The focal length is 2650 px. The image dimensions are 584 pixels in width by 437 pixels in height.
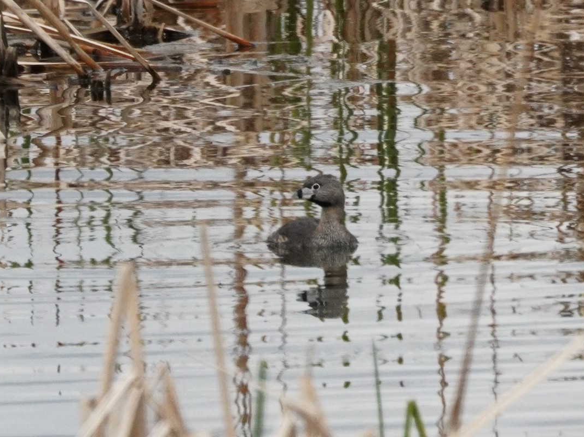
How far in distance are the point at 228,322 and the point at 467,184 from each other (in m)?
5.34

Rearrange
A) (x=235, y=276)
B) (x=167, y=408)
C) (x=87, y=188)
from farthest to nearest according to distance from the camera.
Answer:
(x=87, y=188) → (x=235, y=276) → (x=167, y=408)

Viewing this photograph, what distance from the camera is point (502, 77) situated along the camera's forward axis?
26.2 metres

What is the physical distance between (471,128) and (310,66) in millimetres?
6471

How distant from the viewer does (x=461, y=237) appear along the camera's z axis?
1650 centimetres

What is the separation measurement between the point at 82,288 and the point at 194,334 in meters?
1.89

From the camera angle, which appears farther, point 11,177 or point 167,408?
point 11,177

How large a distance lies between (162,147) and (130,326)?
15.3 meters

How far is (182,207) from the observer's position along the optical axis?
58.3 ft

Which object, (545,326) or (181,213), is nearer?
(545,326)

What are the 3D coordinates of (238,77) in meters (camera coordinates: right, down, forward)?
(-0.54, -1.44, 26.97)

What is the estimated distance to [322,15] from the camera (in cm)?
3409

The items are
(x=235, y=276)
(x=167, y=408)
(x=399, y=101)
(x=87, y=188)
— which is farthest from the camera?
(x=399, y=101)

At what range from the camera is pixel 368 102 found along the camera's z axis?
23.8 m

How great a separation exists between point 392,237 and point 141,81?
10529mm

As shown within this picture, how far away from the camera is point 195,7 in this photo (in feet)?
112

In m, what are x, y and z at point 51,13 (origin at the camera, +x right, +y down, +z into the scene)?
(-2.16, -1.84, 23.72)

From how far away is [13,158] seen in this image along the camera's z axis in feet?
67.1

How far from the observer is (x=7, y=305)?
14.0m

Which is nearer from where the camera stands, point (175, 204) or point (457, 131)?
point (175, 204)

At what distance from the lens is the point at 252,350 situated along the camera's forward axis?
1221 centimetres

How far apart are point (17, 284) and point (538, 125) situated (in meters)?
7.81

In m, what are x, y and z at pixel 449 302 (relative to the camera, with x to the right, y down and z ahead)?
(0.83, 0.44, 13.88)
